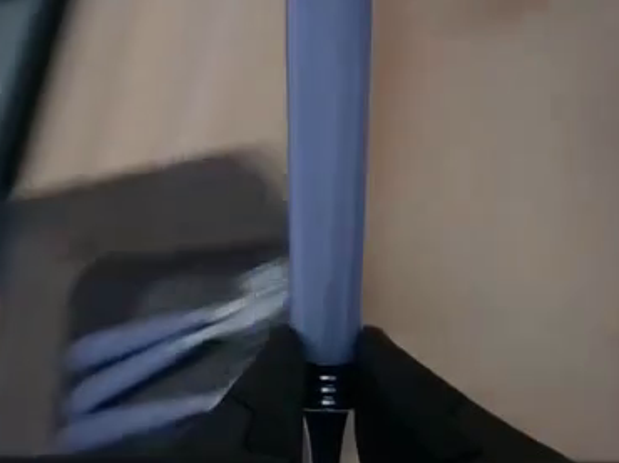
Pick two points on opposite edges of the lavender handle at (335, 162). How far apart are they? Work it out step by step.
Real size: about 1.5 cm
Opposite edges: (288, 162), (365, 162)
Size in the image = 365 - 288 = 77 px
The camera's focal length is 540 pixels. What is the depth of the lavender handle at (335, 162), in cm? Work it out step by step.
Distance = focal length * real size / size in the image = 540 * 1.5 / 77 = 10.5 cm
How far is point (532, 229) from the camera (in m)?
0.231
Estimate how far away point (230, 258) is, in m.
0.291
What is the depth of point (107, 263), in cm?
32.9
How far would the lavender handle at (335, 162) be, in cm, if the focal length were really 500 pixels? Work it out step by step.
Distance = focal length * real size / size in the image = 500 * 1.5 / 77 = 9.7 cm
